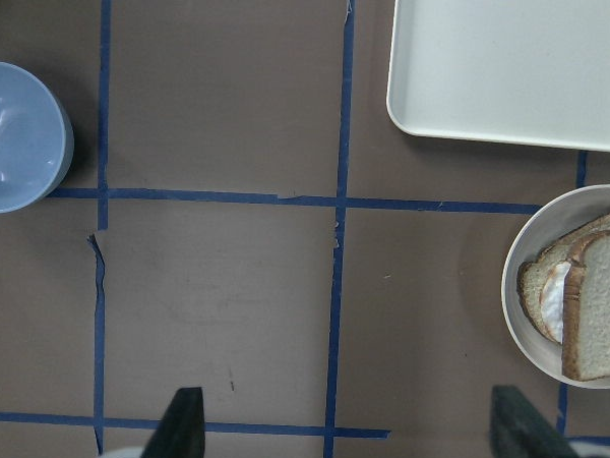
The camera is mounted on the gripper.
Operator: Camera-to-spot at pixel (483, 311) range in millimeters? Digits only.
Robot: 485
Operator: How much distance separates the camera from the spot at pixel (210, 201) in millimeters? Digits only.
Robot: 480
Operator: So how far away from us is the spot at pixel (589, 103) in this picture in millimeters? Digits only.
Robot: 468
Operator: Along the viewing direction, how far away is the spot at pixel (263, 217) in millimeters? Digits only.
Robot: 480
